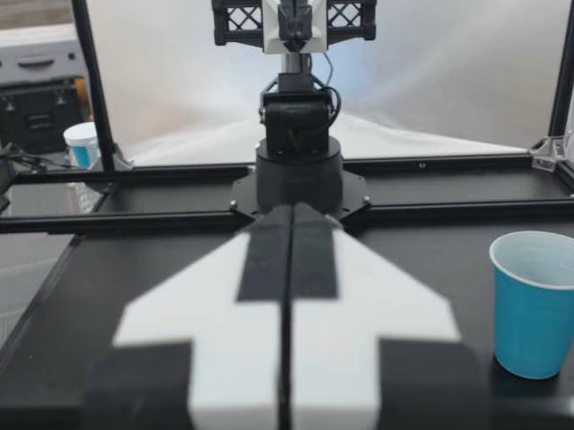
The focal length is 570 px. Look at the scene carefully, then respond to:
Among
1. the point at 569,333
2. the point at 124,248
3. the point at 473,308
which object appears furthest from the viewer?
the point at 124,248

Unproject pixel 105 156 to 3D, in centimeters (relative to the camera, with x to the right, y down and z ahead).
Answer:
(-29.9, -11.2, 95.4)

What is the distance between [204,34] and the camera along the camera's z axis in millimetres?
898

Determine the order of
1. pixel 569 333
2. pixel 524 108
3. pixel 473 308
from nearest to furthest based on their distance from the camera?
pixel 569 333, pixel 473 308, pixel 524 108

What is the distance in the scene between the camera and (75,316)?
63.2 centimetres

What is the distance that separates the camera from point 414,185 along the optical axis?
36.27 inches

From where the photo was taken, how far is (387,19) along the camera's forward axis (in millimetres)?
902

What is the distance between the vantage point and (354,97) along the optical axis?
968 millimetres

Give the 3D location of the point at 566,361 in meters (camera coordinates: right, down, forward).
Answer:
(0.276, 0.135, 0.557)

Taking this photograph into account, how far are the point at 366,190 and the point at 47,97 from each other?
248.5cm

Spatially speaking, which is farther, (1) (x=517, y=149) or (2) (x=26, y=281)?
(1) (x=517, y=149)

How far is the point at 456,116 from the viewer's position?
975 mm

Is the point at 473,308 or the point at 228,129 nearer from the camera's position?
the point at 473,308

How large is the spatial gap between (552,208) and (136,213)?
598 mm

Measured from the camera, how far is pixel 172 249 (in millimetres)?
757

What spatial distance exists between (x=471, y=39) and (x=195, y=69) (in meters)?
0.443

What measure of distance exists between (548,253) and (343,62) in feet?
1.657

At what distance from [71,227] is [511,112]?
2.393 feet

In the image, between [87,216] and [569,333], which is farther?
[87,216]

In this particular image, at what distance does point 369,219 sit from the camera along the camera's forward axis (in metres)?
0.821

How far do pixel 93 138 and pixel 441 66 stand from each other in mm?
746

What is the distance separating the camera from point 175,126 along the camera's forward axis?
0.969 metres

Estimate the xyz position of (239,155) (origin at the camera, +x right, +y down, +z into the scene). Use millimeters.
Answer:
(-80, -120, 1005)
